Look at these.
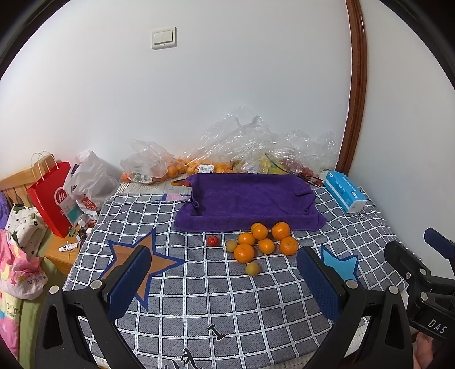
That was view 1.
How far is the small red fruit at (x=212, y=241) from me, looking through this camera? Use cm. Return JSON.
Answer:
{"value_cm": 37.0}
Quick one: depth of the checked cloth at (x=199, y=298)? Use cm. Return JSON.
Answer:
{"value_cm": 26.4}
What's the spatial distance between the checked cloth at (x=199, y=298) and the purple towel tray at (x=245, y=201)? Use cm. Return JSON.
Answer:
{"value_cm": 29.8}
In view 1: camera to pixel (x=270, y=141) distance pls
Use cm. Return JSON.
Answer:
{"value_cm": 56.7}
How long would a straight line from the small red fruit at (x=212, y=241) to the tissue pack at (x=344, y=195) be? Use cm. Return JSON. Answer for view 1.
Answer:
{"value_cm": 42.6}
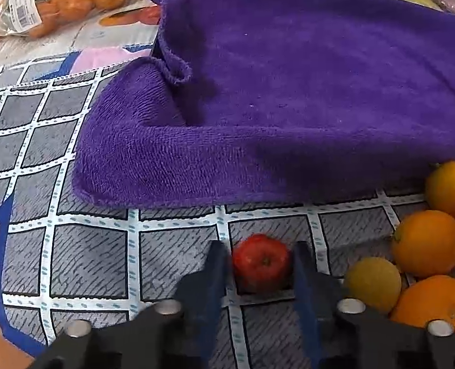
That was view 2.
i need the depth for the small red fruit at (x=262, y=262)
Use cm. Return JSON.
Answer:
{"value_cm": 11.2}
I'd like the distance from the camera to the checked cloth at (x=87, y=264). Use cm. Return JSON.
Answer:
{"value_cm": 11.7}
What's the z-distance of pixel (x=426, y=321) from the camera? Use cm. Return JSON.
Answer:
{"value_cm": 8.3}
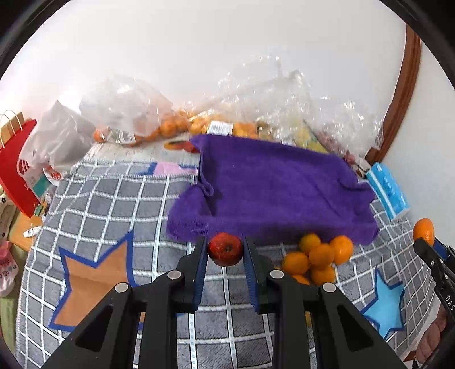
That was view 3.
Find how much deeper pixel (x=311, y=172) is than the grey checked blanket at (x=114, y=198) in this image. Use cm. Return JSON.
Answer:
{"value_cm": 11.7}
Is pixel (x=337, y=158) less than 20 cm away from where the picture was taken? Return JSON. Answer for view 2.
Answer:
{"value": true}
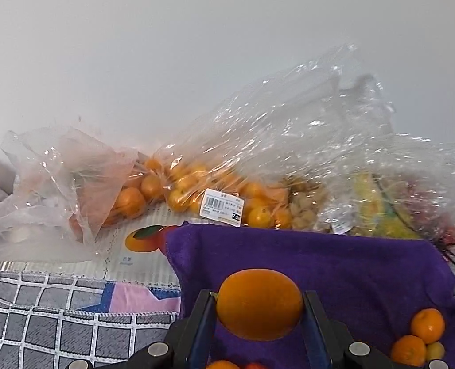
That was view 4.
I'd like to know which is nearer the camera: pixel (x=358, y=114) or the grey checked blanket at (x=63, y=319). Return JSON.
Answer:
{"value": "grey checked blanket at (x=63, y=319)"}
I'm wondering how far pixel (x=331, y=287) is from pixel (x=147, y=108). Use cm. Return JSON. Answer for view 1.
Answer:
{"value_cm": 68.6}
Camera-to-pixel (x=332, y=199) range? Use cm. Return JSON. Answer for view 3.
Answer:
{"value_cm": 30.9}
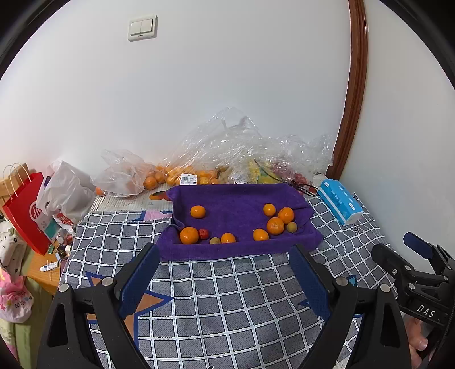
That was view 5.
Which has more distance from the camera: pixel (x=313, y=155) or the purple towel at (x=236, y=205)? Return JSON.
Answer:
{"value": "pixel (x=313, y=155)"}
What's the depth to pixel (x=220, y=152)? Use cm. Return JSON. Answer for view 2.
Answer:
{"value_cm": 12.1}
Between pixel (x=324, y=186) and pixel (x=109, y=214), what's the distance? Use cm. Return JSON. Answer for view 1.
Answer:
{"value_cm": 72.1}
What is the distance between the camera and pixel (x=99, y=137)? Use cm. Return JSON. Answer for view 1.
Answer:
{"value_cm": 56.0}
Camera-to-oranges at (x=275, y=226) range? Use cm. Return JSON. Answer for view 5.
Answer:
{"value_cm": 39.0}
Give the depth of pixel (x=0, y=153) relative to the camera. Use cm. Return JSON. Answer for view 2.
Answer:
{"value_cm": 16.0}
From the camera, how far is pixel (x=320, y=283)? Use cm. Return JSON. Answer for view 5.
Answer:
{"value_cm": 6.8}
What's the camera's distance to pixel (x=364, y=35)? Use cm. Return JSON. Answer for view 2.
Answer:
{"value_cm": 23.5}
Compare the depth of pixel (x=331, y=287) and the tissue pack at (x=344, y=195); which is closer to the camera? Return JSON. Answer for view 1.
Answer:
{"value": "pixel (x=331, y=287)"}
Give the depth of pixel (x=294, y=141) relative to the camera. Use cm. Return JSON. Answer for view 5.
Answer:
{"value_cm": 44.5}
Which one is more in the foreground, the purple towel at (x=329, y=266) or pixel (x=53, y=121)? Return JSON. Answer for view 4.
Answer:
{"value": "purple towel at (x=329, y=266)"}
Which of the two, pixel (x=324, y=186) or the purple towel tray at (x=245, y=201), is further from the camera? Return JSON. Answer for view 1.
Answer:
{"value": "pixel (x=324, y=186)"}
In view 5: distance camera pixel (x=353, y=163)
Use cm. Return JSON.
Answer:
{"value_cm": 60.6}
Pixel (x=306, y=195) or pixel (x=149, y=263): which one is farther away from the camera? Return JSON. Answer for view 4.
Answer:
{"value": "pixel (x=306, y=195)"}
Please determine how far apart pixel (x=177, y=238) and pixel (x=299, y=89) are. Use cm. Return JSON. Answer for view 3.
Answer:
{"value_cm": 45.0}
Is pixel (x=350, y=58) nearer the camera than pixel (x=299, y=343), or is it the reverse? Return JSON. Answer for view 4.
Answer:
{"value": "pixel (x=299, y=343)"}
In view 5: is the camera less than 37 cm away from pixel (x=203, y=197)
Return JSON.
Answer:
{"value": false}
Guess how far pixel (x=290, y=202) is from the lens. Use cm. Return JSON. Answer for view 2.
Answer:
{"value_cm": 14.0}
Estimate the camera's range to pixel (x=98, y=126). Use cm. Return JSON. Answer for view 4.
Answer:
{"value_cm": 37.3}
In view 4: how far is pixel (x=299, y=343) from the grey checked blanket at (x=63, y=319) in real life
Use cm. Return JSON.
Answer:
{"value_cm": 25.1}
